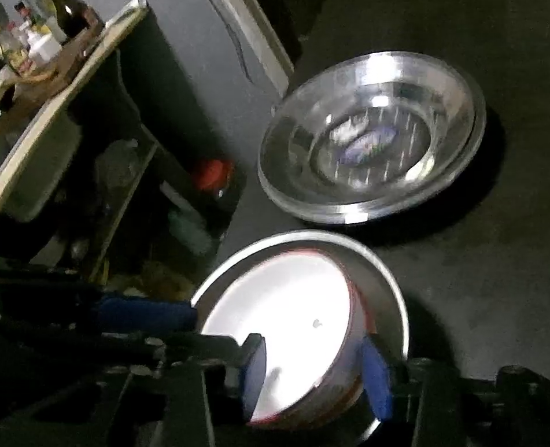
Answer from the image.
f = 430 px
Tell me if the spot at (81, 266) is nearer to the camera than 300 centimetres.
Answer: yes
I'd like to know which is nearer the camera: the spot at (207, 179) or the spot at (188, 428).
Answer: the spot at (188, 428)
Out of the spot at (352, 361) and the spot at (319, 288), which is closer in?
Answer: the spot at (352, 361)
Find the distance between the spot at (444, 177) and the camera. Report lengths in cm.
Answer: 23.7 centimetres
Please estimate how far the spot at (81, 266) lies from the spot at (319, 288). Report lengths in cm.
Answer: 105.5 centimetres
